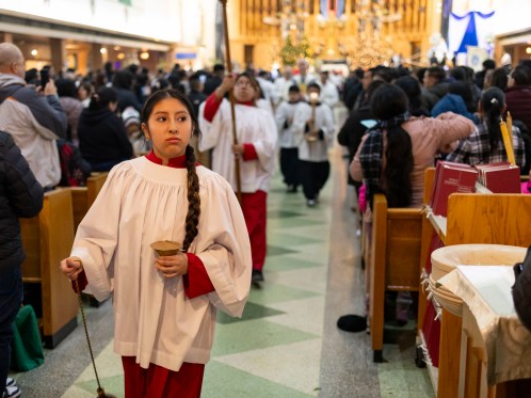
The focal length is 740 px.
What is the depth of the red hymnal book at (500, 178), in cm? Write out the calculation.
Edges: (477, 178), (521, 178)
Physical size ≈ 20.6 cm
Size in the image = 521 - 477 = 44 px
Distance = focal length × physical size / size in the image = 740 × 20.6 / 44 = 346.5 cm
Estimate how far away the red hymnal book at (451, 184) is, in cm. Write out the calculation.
Edges: (454, 162), (445, 216)
Physical size ≈ 27.6 cm
Size in the image = √((454 - 445)² + (216 - 162)²) = 55 px
Distance = focal length × physical size / size in the image = 740 × 27.6 / 55 = 371.3 cm
